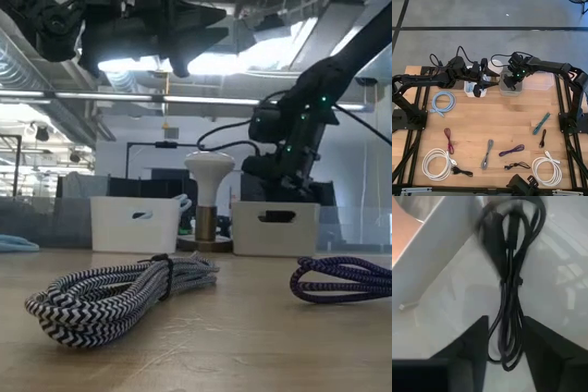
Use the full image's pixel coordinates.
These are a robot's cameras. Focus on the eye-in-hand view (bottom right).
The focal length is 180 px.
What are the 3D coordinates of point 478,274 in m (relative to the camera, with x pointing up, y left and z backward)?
(0.017, 0.010, -0.153)

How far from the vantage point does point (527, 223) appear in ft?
0.42

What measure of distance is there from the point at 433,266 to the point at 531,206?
3.44 inches

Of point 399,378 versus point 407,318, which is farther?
point 407,318

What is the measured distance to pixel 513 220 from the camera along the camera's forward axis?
0.13 meters

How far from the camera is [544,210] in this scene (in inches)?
5.19

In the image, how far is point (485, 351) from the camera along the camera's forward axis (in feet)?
0.28

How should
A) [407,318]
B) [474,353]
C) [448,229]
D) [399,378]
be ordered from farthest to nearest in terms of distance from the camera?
[407,318], [448,229], [474,353], [399,378]

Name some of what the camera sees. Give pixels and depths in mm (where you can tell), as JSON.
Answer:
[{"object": "bundled black cable", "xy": [508, 261]}, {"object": "bin", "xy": [425, 261], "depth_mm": 123}]

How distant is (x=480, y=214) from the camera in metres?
0.13

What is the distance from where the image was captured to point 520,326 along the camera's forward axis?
140 millimetres

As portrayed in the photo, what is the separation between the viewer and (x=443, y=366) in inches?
1.34

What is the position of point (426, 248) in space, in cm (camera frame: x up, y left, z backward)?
(2.9, 4.1, -11.3)

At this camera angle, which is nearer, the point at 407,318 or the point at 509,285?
the point at 509,285

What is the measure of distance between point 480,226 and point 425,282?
0.215 ft

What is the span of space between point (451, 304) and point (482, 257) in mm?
51

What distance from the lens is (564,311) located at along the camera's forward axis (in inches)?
5.51

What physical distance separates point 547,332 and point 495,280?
7.8 cm
